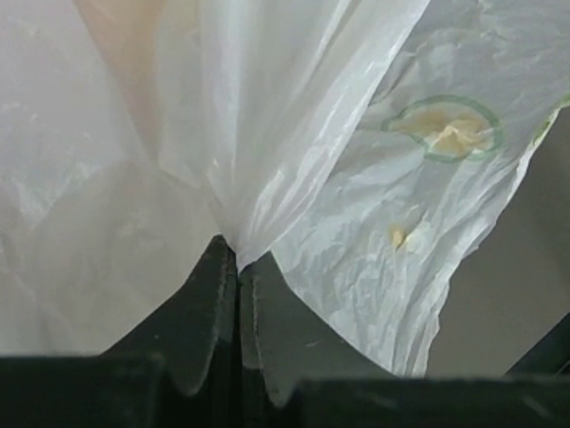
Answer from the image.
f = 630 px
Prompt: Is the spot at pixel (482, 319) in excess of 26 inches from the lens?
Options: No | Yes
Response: No

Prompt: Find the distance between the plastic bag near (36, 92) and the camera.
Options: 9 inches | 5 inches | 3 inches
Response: 9 inches

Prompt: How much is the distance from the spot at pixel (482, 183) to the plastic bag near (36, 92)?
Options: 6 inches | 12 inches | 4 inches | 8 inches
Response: 8 inches

